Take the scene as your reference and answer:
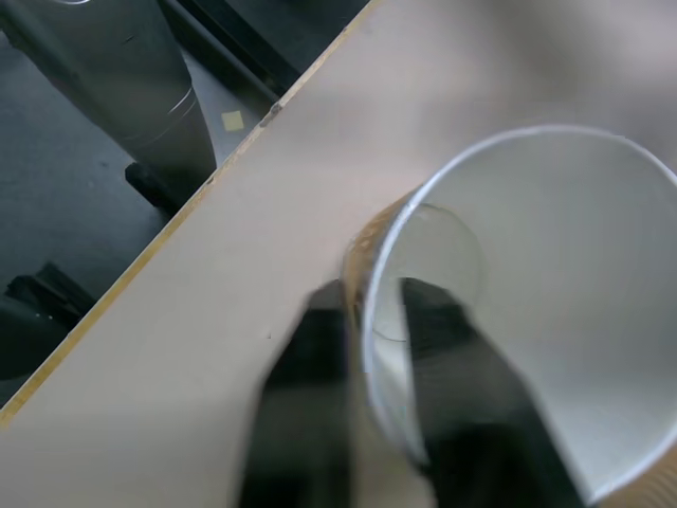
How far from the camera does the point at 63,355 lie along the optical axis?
137mm

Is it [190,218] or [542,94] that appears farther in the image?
[542,94]

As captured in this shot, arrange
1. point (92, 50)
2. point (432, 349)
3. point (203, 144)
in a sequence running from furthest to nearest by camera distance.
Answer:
point (203, 144), point (92, 50), point (432, 349)

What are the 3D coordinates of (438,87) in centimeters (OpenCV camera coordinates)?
(4.7, -7.5, 18.7)

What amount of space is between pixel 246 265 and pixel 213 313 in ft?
0.070

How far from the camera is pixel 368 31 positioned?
17.9 cm

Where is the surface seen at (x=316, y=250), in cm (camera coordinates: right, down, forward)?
(-0.6, -0.1, 16.4)

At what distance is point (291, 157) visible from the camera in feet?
0.536

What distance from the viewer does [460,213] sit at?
14.3 cm

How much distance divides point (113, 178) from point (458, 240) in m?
0.831

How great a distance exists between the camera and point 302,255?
16.2 centimetres

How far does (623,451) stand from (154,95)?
1.078ft

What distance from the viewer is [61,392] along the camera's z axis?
0.445 feet

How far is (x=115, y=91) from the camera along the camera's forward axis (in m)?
0.282

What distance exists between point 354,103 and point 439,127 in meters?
0.040

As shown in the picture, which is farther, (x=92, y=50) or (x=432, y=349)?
(x=92, y=50)

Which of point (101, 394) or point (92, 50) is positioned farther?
point (92, 50)

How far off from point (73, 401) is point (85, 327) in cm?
2.4

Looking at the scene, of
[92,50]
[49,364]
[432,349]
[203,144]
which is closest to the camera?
[432,349]

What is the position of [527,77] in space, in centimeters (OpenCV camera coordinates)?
(9.5, -8.6, 20.2)

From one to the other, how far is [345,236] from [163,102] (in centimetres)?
22.5

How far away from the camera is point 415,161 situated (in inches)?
7.10

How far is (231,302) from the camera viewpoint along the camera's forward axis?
0.502 feet
